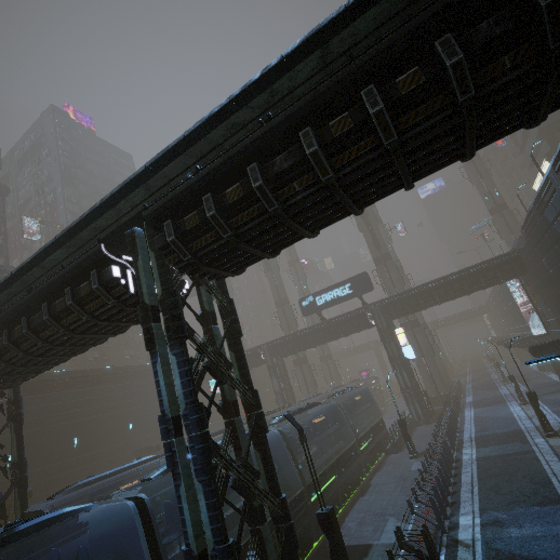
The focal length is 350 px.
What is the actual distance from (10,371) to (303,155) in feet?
48.5

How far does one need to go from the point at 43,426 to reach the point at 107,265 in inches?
1085

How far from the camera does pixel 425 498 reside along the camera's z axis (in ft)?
48.7

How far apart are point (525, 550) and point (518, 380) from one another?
131 ft

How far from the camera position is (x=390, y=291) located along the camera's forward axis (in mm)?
44962

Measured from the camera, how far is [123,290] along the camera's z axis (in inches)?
385

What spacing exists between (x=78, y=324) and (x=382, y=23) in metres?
11.5

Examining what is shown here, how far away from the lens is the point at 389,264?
45.5 m

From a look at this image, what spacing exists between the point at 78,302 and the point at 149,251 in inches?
124

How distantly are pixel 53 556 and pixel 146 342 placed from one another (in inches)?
224

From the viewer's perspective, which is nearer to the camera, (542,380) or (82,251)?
(82,251)

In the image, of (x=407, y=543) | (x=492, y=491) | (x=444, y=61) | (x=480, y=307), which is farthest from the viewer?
(x=480, y=307)

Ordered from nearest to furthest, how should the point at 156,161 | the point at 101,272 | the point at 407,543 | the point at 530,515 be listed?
the point at 156,161, the point at 101,272, the point at 407,543, the point at 530,515

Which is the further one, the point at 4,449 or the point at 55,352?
the point at 4,449

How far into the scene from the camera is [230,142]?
8150 mm

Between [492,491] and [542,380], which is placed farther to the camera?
[542,380]

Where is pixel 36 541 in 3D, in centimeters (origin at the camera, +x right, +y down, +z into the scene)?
(-937, 1002, 1237)

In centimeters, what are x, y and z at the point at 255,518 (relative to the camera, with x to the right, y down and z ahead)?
(-72, 685, 971)

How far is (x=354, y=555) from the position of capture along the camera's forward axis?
1303 cm

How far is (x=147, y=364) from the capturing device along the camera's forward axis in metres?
41.9

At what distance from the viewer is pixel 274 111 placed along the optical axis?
304 inches

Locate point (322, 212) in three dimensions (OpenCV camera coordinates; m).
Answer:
(1.01, -1.64, 8.56)

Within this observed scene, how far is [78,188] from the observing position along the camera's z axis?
55.0 meters
